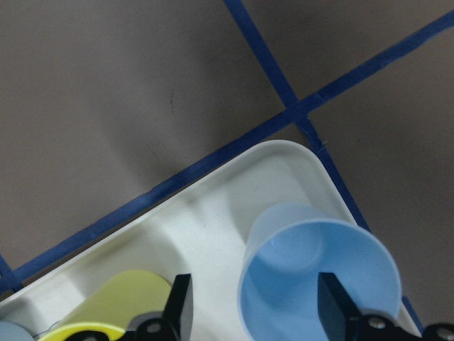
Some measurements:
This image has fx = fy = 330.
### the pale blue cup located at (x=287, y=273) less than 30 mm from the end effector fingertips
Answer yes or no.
No.

